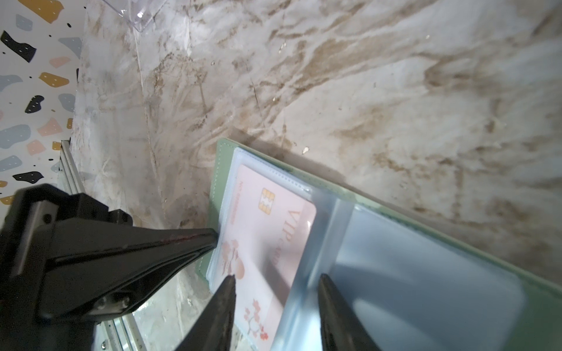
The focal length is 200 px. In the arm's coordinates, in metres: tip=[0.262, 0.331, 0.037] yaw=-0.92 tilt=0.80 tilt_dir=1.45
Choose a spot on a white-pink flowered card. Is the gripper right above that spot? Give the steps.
White-pink flowered card: at (266, 230)
Spot straight below the gripper: (279, 282)
Gap right in the picture: about -0.008 m
Gap up in the picture: about 0.022 m
Picture right, in the arm's axes = (cos(yaw), sin(yaw)) = (cos(-0.92), sin(-0.92)) = (0.606, -0.796)
Picture up, in the arm's axes = (-sin(yaw), cos(yaw)) = (0.796, 0.606)
Move = gap right * picture right + gap up * picture up = -0.008 * (0.606, -0.796) + 0.022 * (0.796, 0.606) = (0.013, 0.020) m
Goal = tip + move = (0.262, 0.331) + (0.013, 0.020) = (0.275, 0.351) m
Distance to move = sqrt(0.013^2 + 0.020^2) = 0.024 m
Lined up (within 0.02 m)? 0.024 >= 0.02, so no
